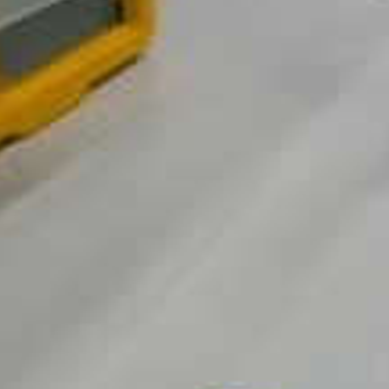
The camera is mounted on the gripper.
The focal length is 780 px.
Looking at this photo, what's the depth of pixel (167, 265)?
(A) 13.8 inches
(B) 4.4 inches
(C) 24.6 inches
(D) 7.8 inches

A

Give the depth of pixel (123, 142) relative to the camera.
(A) 17.0 inches
(B) 51.9 inches
(C) 29.7 inches
(D) 90.6 inches

A

How distant is pixel (77, 95) from pixel (322, 368)?
(A) 1.9 inches
(B) 3.2 inches
(C) 9.1 inches
(D) 5.3 inches

C

What distance separates pixel (123, 336) from the camera?
(A) 8.0 inches
(B) 12.5 inches

B

Please compare pixel (368, 242) and pixel (77, 95) and say which is nearer to the camera.
(A) pixel (368, 242)
(B) pixel (77, 95)

A

I want to know how far pixel (322, 368) is from the camera.
(A) 12.0 inches
(B) 7.5 inches

A

